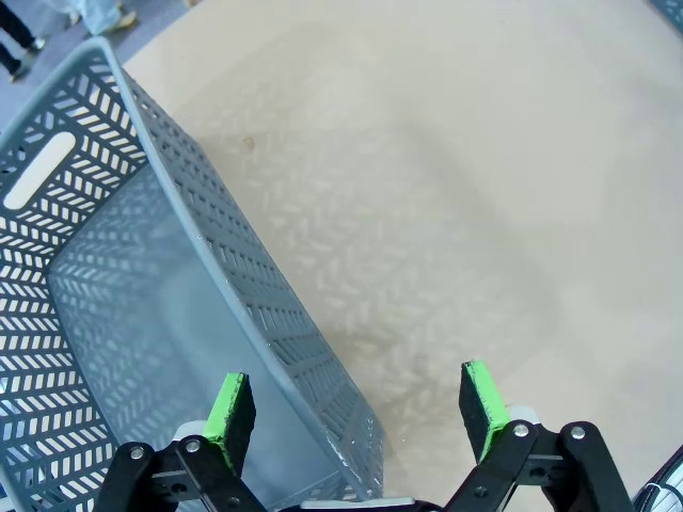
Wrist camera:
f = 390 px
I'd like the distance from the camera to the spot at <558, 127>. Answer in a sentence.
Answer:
It's roughly 243 mm from the lens.
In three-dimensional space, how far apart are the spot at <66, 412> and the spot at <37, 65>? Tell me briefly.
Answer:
Roughly 2527 mm.
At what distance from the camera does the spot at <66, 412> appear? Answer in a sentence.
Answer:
The camera is 231 mm from the spot at <66, 412>.
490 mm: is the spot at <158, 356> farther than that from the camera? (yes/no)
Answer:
no
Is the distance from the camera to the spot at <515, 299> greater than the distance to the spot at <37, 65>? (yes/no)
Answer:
no
